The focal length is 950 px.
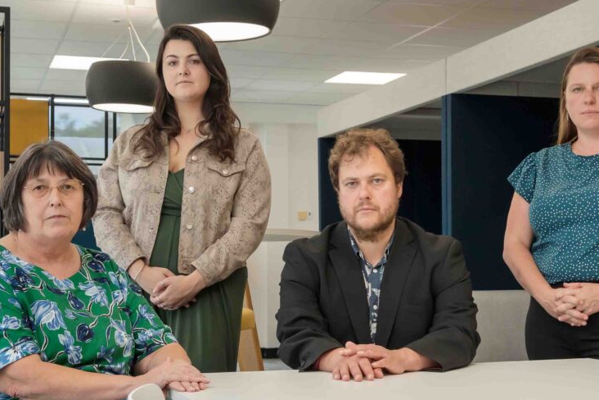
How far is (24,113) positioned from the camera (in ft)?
29.6

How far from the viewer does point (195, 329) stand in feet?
8.31

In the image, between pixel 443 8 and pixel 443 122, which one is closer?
pixel 443 122

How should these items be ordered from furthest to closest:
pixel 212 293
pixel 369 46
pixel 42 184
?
pixel 369 46 > pixel 212 293 > pixel 42 184

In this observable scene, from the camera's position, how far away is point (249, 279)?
7903 mm

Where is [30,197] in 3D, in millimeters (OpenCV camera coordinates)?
(-586, -4, 2091)

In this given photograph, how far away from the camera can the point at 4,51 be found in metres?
4.16

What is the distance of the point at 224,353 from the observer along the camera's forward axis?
2.54 metres

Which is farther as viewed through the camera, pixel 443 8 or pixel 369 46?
pixel 369 46

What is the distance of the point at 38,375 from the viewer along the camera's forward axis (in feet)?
6.17

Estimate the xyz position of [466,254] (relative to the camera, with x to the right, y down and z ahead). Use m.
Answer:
(0.94, 0.31, 5.34)

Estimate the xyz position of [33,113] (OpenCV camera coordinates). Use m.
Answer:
(-2.51, -0.81, 9.07)

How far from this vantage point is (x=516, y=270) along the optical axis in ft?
8.47

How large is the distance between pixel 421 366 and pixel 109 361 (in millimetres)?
667

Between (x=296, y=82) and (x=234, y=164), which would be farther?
(x=296, y=82)

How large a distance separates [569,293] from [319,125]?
5597 mm

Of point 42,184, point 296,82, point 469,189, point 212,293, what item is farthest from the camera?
point 296,82

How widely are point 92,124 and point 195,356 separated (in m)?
11.2

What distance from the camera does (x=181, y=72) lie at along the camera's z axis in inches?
101

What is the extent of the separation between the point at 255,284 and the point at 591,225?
5.81m

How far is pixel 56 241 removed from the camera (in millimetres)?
2087

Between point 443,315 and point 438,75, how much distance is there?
369cm

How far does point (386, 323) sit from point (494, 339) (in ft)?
2.95
